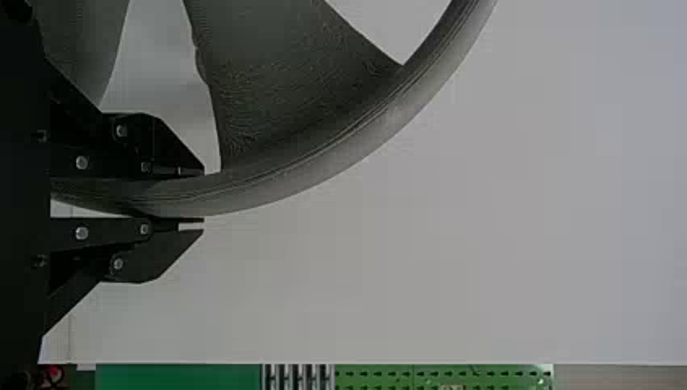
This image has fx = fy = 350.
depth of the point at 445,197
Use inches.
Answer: 14.2 in.
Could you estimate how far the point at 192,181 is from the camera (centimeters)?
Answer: 12.4 cm.
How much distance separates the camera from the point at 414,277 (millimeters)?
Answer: 361 mm.
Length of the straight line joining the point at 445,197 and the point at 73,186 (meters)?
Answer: 0.311 m.
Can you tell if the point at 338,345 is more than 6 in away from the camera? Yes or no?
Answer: Yes.
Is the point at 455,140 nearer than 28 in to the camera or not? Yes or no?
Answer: Yes.
